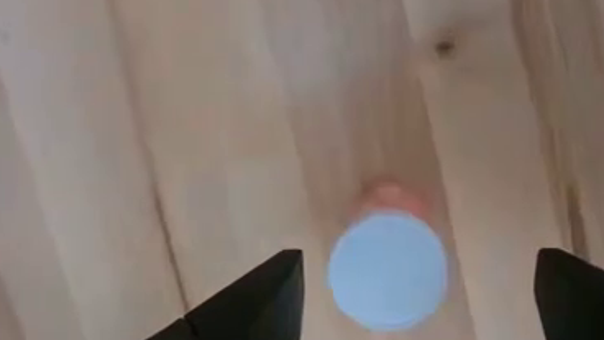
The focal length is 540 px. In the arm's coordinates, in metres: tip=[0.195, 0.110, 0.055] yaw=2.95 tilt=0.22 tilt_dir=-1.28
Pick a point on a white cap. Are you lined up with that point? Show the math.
White cap: at (388, 265)
Going straight down, the gripper lands at: (433, 262)
Gap right in the image ≈ -0.010 m
Gap up in the image ≈ 0.000 m
Image right, in the arm's axes = (cos(yaw), sin(yaw)) = (cos(2.95), sin(2.95)) = (-0.982, 0.190)
Image up, in the arm's axes = (-sin(yaw), cos(yaw)) = (-0.190, -0.982)
Move = gap right × image right + gap up × image up = -0.010 × (-0.982, 0.190) + 0.000 × (-0.190, -0.982) = (0.010, -0.002) m
Target = tip + move = (0.195, 0.110) + (0.010, -0.002) = (0.205, 0.108) m
Distance to move = √(0.010² + (-0.002)²) = 0.010 m
Lined up (within 0.02 m)? 0.010 < 0.02, so yes
